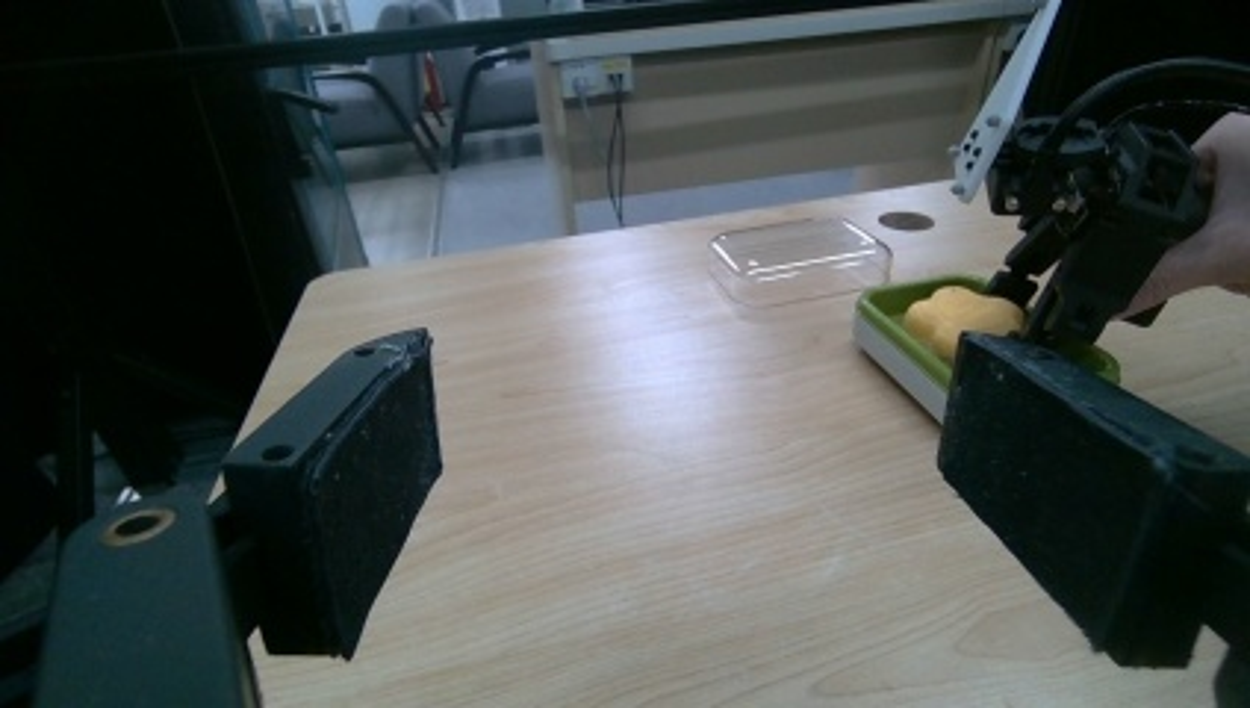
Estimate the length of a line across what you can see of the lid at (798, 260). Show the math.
True size ≈ 14.0 cm
Opposite edges: (710, 275), (885, 246)
Size in the image = sqrt((885 - 710)^2 + (275 - 246)^2) = 177 px
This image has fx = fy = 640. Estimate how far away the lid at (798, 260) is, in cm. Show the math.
Depth = focal length * true size / size in the image = 640 * 14.0 / 177 = 50.6 cm
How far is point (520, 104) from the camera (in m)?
2.77
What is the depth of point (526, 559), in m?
0.30
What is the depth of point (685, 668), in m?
0.25
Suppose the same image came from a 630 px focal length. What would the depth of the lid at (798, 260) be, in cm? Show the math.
Depth = focal length * true size / size in the image = 630 * 14.0 / 177 = 49.8 cm
